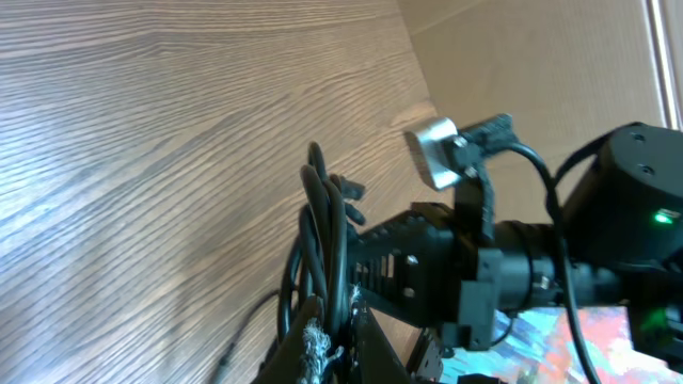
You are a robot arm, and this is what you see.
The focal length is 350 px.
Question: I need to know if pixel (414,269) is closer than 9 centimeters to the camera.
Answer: No.

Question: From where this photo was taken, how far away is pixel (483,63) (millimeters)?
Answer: 800 millimeters.

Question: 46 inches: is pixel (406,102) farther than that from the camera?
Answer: No.

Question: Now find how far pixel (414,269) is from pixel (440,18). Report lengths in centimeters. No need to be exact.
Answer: Approximately 77 centimeters.

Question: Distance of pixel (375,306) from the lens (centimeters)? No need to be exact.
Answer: 22 centimeters.

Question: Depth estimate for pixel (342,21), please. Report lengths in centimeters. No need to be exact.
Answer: I'd say 63 centimeters.

